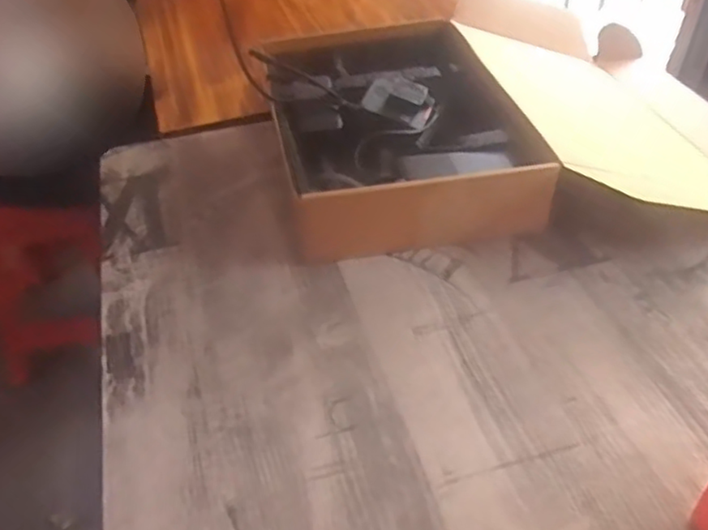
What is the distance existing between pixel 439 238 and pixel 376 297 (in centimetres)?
10.1

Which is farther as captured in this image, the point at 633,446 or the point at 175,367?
the point at 175,367

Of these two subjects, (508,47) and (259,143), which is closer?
(259,143)

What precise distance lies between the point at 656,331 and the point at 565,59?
486 millimetres

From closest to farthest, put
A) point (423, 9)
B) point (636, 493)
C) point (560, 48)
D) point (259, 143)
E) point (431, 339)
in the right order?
point (636, 493) < point (431, 339) < point (259, 143) < point (560, 48) < point (423, 9)

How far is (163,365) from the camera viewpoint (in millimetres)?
568

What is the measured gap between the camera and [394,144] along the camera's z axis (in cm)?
69.1

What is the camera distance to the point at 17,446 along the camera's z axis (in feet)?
4.502

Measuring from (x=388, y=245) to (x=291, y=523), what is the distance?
11.52 inches

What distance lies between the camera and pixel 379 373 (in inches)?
21.95

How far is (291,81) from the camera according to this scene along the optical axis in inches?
31.86

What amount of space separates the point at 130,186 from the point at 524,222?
0.454m

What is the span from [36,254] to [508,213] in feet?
3.788

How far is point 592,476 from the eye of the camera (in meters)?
0.490

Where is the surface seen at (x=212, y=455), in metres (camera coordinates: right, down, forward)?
(-0.109, 0.146, 0.505)

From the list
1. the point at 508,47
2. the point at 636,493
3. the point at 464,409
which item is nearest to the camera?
the point at 636,493

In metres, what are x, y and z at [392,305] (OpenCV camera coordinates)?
(0.035, 0.037, 0.605)

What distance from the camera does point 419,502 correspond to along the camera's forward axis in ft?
1.564

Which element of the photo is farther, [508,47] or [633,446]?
[508,47]

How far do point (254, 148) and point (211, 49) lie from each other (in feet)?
1.008

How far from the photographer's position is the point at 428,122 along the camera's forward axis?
2.449 feet

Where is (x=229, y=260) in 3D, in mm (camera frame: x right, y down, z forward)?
(-129, -5, 667)

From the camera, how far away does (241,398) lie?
0.543 metres
